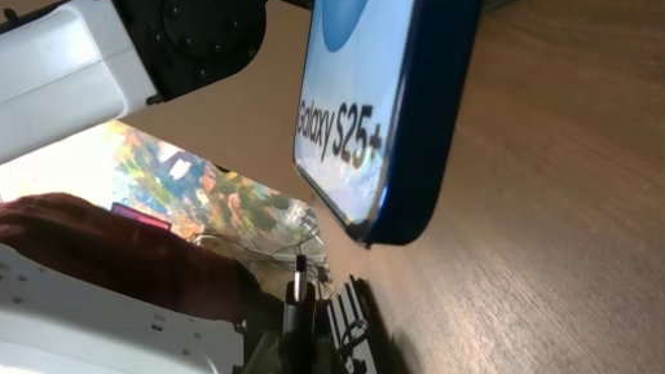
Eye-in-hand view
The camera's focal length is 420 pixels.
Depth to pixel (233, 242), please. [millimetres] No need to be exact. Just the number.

2658

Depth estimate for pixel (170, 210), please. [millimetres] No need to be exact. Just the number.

2621

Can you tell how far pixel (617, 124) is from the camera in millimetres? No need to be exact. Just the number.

310

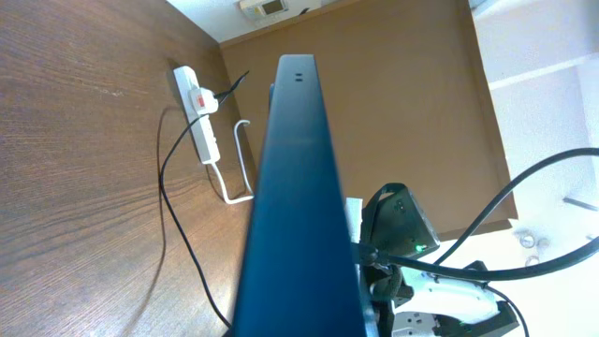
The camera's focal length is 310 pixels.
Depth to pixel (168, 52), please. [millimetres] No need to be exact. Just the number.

622

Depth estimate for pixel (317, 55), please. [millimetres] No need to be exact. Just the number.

1015

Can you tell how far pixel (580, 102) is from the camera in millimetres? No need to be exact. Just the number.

2559

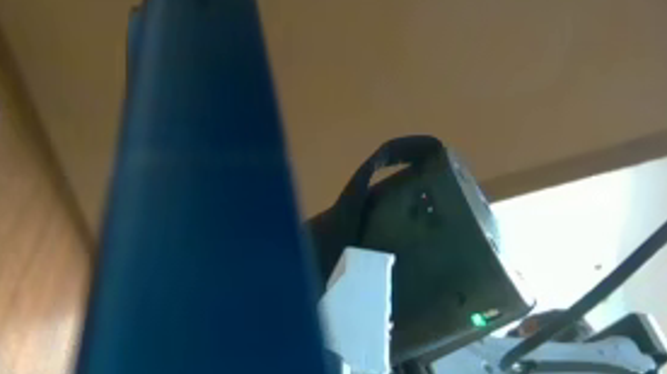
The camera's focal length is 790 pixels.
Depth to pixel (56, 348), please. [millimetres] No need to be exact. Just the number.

729

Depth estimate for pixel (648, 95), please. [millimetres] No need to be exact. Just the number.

1010

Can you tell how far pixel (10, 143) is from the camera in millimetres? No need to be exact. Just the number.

789

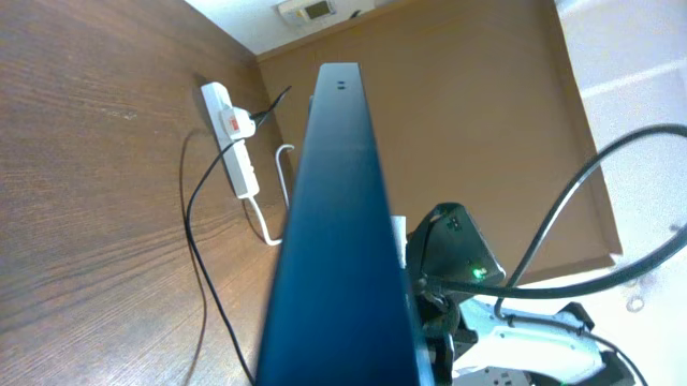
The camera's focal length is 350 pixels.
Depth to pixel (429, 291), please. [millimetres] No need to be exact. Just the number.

262

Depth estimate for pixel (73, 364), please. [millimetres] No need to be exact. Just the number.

254

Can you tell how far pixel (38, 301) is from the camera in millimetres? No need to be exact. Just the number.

244

